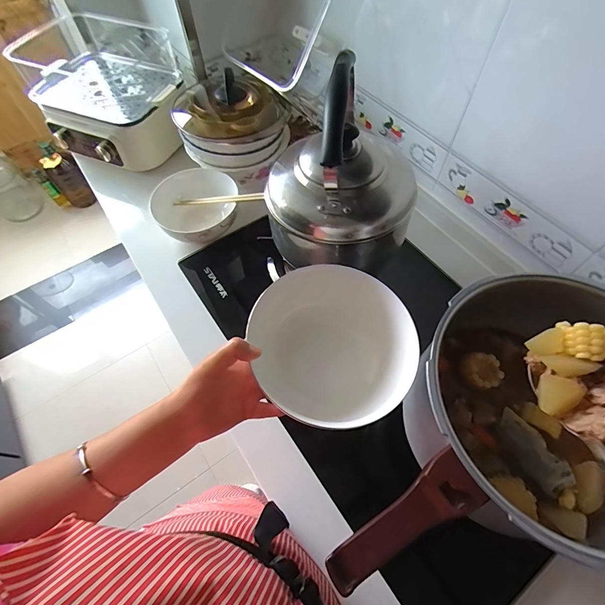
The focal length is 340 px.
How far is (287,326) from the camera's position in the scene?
1.330 ft

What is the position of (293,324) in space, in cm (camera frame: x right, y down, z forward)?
(-1.1, 2.6, 40.7)

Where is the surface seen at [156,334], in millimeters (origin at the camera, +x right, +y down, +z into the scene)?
(-653, 142, 1527)

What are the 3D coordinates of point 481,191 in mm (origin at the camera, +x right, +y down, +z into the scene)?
(340, -211, 657)

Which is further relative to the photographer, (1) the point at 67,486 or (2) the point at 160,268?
(2) the point at 160,268

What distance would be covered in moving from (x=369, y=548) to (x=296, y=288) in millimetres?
256

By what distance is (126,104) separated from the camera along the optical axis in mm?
822

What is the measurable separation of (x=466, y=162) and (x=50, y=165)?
1.909 m

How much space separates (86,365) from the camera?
1528 millimetres

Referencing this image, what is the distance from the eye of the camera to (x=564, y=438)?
0.438 meters

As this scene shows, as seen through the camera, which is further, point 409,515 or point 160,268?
point 160,268

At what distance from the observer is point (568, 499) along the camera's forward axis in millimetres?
391

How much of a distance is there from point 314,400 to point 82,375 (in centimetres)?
149.9

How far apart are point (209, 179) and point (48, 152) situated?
4.645 feet

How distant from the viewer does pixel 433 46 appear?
0.665 metres

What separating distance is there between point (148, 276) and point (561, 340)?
139.5 centimetres

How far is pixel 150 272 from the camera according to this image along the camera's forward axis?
1401mm

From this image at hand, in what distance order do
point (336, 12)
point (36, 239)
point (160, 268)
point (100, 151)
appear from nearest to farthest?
point (336, 12)
point (100, 151)
point (160, 268)
point (36, 239)

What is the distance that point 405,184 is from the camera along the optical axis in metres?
0.493

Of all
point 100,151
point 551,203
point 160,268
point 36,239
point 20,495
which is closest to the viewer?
point 20,495

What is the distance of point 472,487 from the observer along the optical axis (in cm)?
30.5

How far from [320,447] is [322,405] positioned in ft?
1.083

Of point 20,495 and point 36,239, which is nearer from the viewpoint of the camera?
point 20,495
